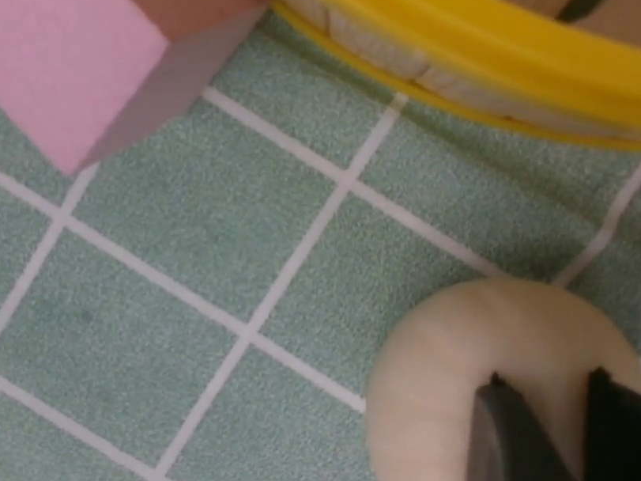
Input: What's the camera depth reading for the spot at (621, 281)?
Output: Around 15.5 cm.
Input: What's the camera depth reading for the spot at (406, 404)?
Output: Around 13.0 cm.
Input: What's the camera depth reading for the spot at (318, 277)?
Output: Around 15.7 cm.
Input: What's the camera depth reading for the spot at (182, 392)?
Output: Around 16.1 cm.
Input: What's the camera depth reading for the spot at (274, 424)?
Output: Around 16.1 cm.
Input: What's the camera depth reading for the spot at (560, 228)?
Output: Around 15.5 cm.
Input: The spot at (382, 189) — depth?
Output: Around 15.4 cm.
